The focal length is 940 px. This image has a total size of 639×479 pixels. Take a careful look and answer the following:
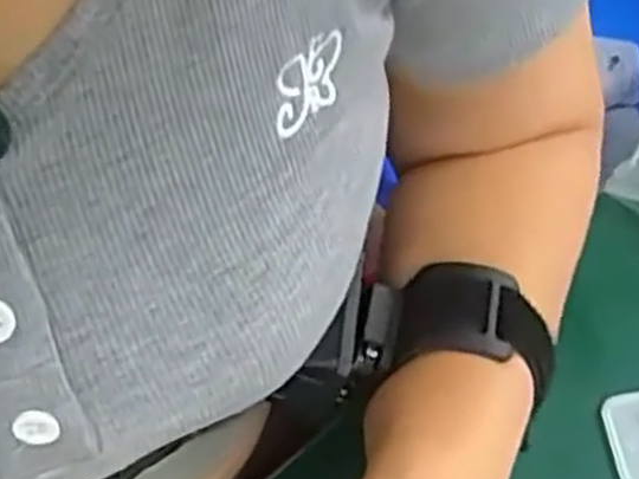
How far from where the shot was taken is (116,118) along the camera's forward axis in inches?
8.32

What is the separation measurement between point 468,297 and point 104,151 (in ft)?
0.475

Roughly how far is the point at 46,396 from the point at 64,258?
1.36 inches

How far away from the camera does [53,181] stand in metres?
0.213

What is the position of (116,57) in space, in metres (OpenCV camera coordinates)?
(-0.044, -0.039, 0.205)

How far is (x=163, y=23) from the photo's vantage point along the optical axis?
0.204 meters

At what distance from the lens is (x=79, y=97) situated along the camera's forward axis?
20.7 cm

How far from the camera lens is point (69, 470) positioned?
0.789 ft

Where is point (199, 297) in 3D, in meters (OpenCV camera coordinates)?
(-0.031, 0.015, 0.237)

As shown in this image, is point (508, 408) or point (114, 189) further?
point (508, 408)

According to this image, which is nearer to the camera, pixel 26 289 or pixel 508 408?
pixel 26 289

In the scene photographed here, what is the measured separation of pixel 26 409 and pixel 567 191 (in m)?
0.217

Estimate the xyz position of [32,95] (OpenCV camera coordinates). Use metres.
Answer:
(-0.062, -0.031, 0.202)

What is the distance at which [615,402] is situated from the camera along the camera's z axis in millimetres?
387

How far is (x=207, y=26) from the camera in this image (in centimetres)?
20.8

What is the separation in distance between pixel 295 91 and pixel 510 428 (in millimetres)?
131

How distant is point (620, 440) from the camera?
1.243 feet

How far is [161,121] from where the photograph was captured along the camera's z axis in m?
0.215

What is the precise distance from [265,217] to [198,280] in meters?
0.024
